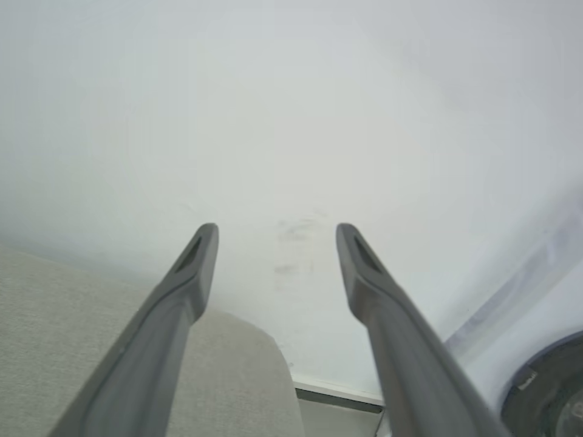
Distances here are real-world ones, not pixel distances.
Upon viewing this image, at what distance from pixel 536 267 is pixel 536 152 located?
23.2cm

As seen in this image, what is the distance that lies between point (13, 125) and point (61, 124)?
7.4 cm

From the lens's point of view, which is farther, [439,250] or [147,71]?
[439,250]

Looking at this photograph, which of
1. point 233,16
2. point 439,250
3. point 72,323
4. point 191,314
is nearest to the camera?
point 191,314

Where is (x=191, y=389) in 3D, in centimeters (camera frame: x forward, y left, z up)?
(31.5, 10.8, -18.4)

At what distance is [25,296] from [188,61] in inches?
14.45

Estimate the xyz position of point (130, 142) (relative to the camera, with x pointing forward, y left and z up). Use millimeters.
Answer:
(459, 257, 121)

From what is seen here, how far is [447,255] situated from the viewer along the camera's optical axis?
635mm

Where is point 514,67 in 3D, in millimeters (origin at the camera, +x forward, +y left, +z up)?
(487, -358, 244)

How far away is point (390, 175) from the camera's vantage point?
1.788ft

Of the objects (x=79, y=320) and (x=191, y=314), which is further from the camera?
(x=79, y=320)

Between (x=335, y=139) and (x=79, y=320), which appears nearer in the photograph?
(x=79, y=320)

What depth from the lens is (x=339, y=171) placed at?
530 millimetres

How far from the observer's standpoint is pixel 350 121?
0.498m

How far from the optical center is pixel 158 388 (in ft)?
0.200

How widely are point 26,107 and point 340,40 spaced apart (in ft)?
1.587

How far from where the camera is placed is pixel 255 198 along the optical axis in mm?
530

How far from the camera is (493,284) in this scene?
0.682 m

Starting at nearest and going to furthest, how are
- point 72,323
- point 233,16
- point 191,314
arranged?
point 191,314 → point 72,323 → point 233,16

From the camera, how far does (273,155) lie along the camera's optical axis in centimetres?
50.2

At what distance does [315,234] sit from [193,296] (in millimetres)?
499

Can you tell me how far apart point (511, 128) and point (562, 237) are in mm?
249

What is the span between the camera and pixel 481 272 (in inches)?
26.15
